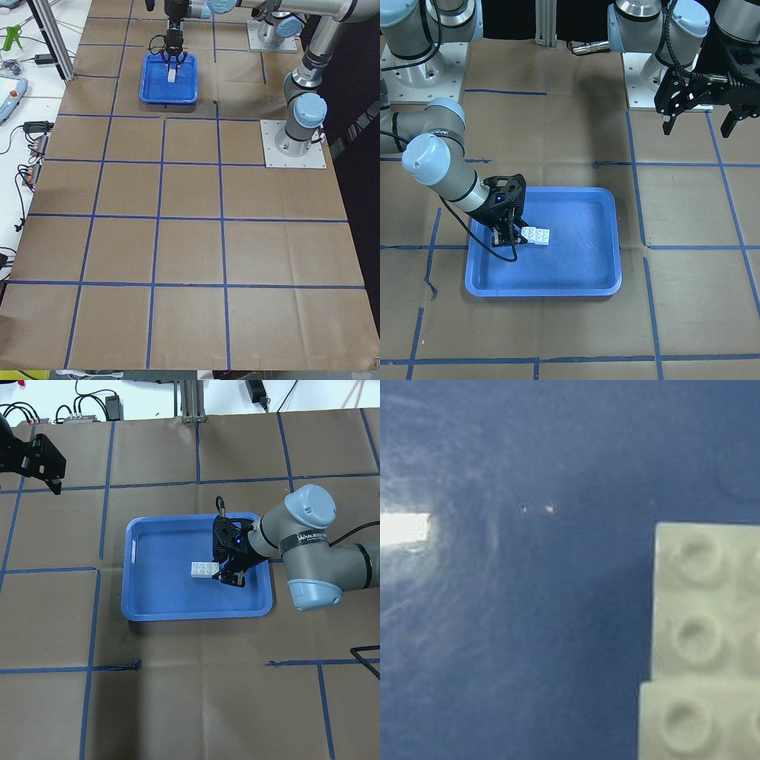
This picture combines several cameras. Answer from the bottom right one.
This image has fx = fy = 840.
Query: quick q: the white blocks at <733, 672> under 40 cm from the cam?
Result: yes
Query: How far is the spot at <573, 671> from me, looking through this camera? Tell me briefly.
Result: About 17.7 cm from the camera.
Query: How much farther from the camera is the spot at <440, 753> than the spot at <685, 699>? Tell me briefly.
Result: The spot at <440, 753> is farther by 2.3 cm.
Query: please estimate depth for the spot at <490, 456>
Tell me briefly.
Result: I'd estimate 19.4 cm.
Query: Under 40 cm from the camera, the spot at <694, 438>?
Result: yes
Query: The spot at <749, 496> is less than 30 cm from camera, true?
Result: yes
